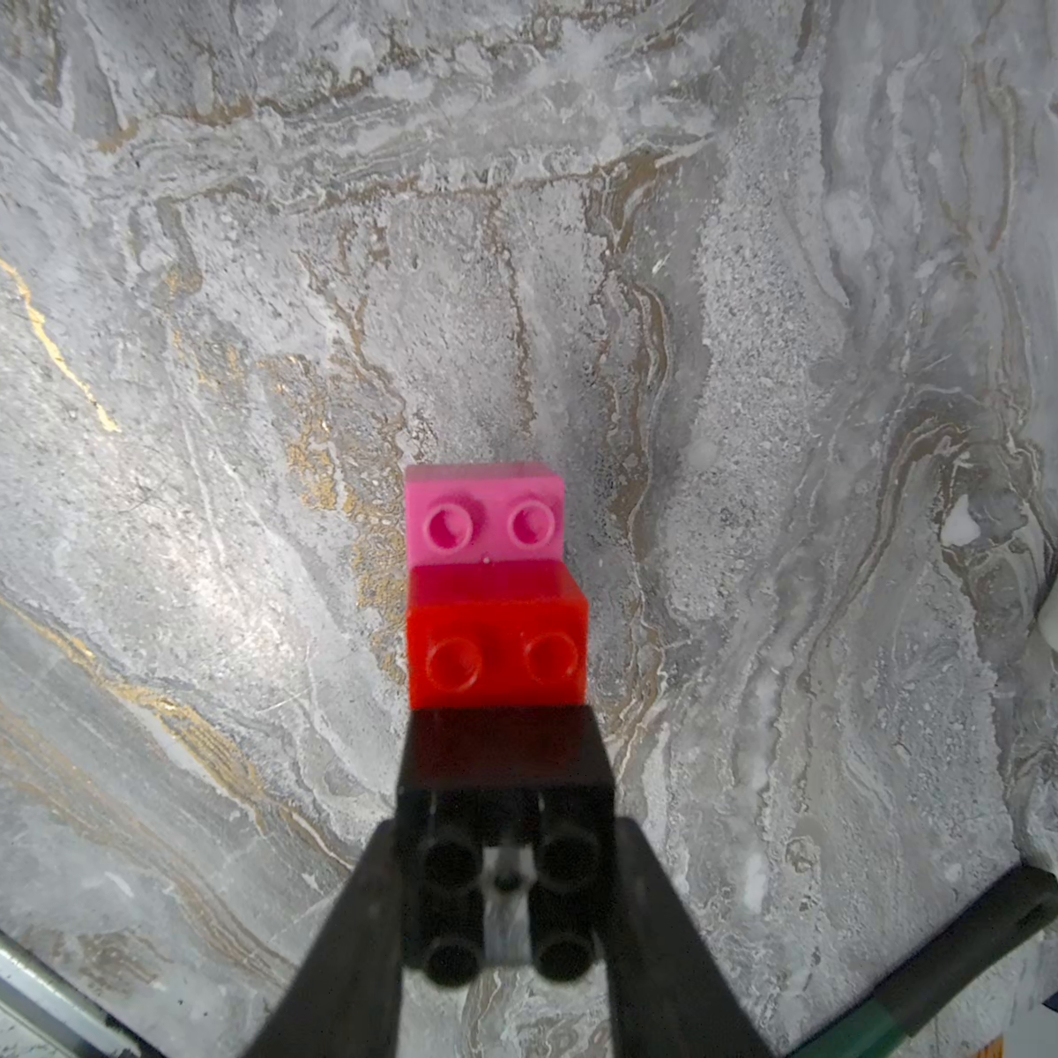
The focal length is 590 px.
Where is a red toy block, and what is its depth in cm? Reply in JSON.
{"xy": [499, 622], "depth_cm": 9.8}
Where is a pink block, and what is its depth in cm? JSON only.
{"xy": [481, 512], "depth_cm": 10.8}
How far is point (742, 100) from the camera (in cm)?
20.3
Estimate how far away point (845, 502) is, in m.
0.250
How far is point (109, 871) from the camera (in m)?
0.222
